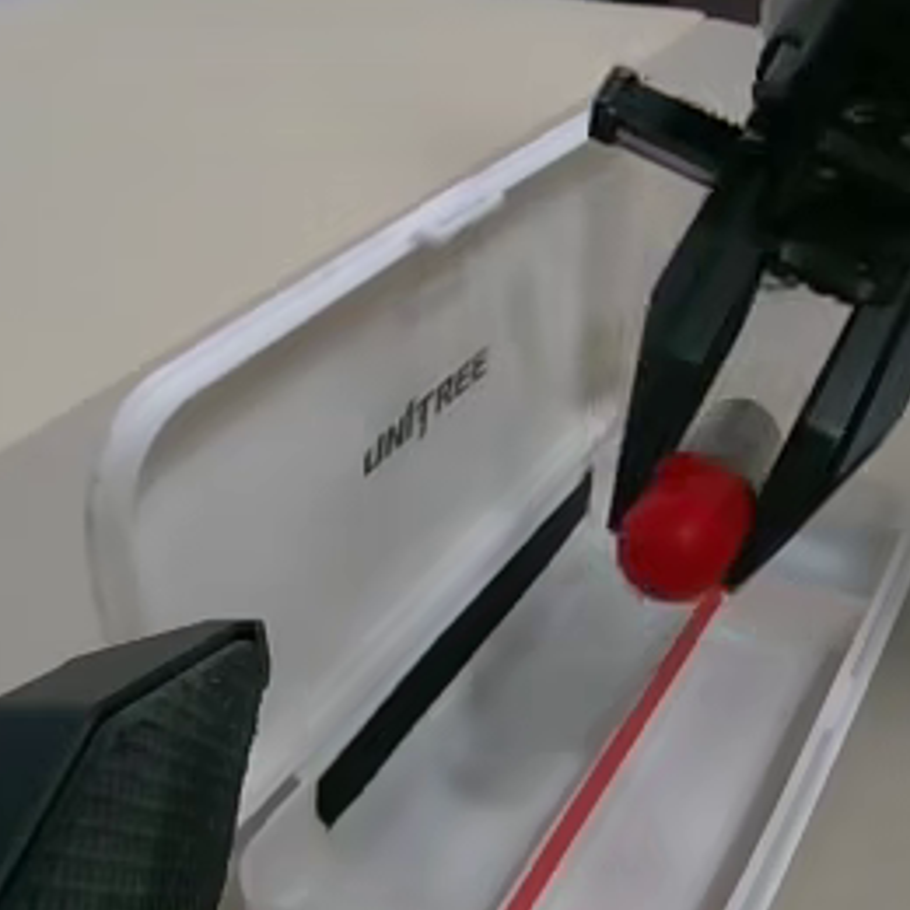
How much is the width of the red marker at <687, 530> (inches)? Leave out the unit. 0.7
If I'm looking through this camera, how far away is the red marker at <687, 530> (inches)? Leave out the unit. 8.9
